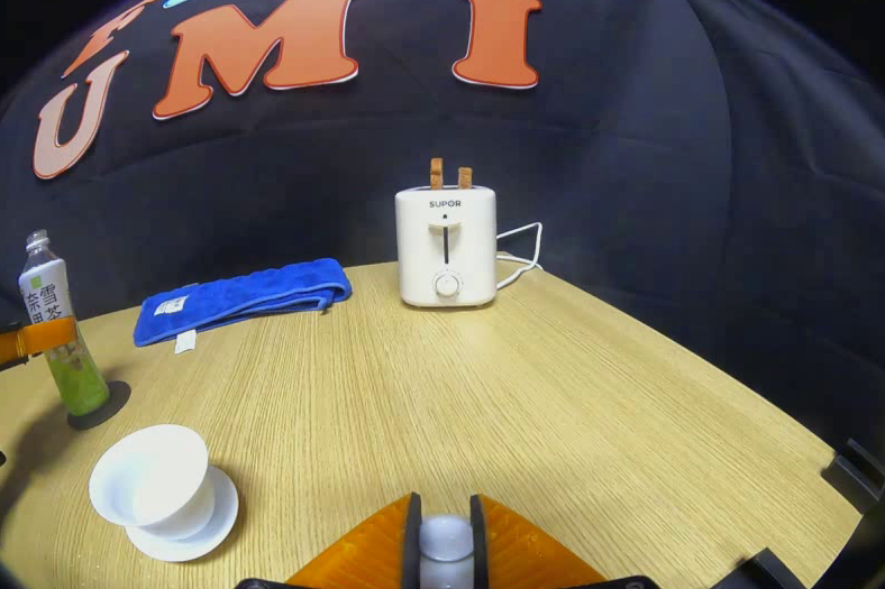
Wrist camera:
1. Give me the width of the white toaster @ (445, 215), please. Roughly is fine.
~13 centimetres.
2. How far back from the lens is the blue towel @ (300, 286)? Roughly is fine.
~52 centimetres.
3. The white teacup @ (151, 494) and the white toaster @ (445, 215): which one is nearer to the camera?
The white teacup.
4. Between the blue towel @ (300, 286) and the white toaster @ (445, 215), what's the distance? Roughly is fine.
~25 centimetres.
